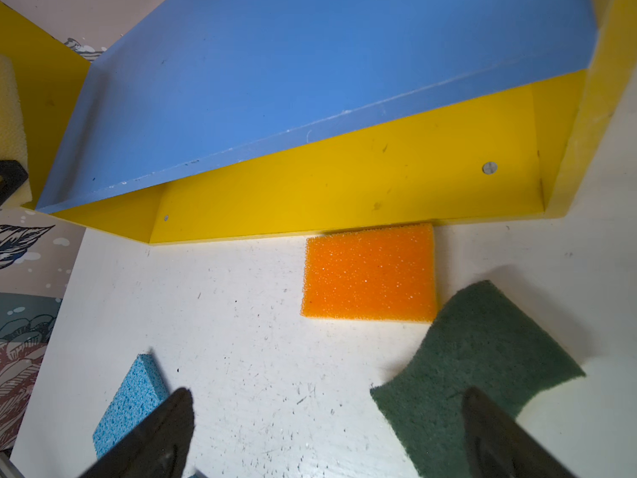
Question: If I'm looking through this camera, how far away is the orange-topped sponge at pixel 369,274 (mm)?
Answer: 232

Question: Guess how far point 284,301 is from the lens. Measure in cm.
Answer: 29.6

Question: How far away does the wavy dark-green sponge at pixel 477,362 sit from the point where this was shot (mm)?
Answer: 174

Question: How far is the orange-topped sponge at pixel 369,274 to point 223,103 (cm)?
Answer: 15.5

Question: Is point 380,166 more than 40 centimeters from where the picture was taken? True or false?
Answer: False.

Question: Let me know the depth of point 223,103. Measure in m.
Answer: 0.181

